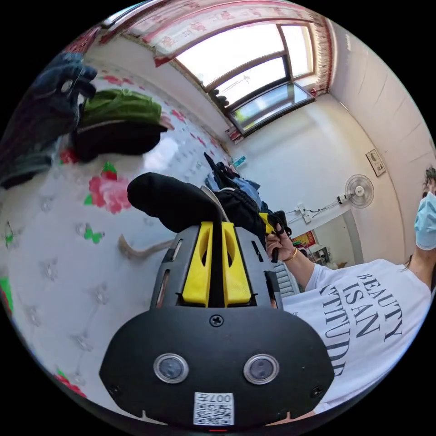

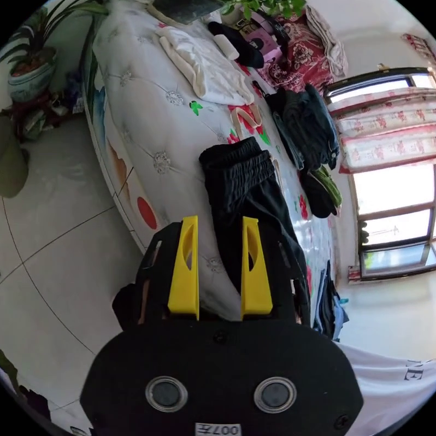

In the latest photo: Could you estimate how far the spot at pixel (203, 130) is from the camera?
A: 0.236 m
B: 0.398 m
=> A
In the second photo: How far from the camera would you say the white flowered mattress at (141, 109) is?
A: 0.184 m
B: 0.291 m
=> A
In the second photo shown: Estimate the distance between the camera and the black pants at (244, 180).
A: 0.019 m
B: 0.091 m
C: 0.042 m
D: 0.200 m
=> D
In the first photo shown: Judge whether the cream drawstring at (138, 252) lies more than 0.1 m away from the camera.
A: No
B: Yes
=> B
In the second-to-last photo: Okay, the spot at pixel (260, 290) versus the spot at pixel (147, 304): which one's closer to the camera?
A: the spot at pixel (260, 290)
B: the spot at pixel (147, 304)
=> A
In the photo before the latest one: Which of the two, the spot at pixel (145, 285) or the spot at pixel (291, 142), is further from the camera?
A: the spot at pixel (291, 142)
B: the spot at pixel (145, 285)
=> A
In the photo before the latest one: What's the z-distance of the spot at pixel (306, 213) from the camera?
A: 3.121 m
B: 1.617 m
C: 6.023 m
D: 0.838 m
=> B
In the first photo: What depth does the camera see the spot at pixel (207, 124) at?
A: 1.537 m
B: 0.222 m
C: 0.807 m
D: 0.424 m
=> A
